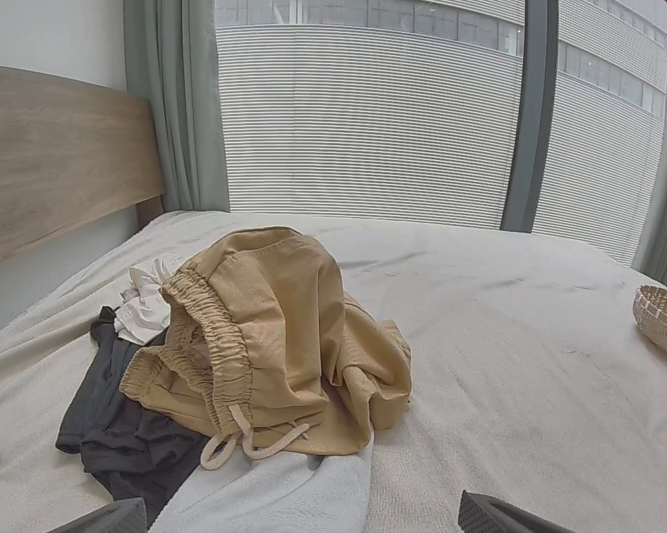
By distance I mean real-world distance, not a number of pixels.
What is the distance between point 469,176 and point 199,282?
1.573m

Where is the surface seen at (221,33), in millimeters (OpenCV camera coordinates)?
(-447, -1031, 1288)

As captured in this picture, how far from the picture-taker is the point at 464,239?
1.184 meters

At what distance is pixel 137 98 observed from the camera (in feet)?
3.538

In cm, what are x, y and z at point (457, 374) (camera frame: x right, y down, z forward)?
(16.8, 13.7, 42.0)

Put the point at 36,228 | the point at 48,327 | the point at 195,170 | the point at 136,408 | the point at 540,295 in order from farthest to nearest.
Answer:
the point at 195,170 > the point at 540,295 > the point at 36,228 > the point at 48,327 > the point at 136,408

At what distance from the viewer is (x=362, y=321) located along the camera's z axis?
1.177 ft

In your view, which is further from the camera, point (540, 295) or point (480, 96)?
point (480, 96)

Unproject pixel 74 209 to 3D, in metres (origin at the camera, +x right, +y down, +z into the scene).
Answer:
(-0.643, -0.173, 0.709)

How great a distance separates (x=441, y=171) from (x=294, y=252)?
55.40 inches

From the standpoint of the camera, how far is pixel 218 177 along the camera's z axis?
1330 mm

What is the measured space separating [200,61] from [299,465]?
1385 millimetres

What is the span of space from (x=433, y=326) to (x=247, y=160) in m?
1.207

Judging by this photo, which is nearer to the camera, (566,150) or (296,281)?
(296,281)

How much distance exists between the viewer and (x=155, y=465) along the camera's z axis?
20.4 cm

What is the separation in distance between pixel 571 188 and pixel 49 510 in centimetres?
205.1

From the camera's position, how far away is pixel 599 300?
0.735 meters

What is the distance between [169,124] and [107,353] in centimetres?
114.6

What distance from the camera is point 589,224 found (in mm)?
1583

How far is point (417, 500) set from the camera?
236 mm

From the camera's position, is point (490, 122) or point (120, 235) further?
point (490, 122)

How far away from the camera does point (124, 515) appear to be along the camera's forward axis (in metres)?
0.064

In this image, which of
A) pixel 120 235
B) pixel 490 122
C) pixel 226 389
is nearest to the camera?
pixel 226 389
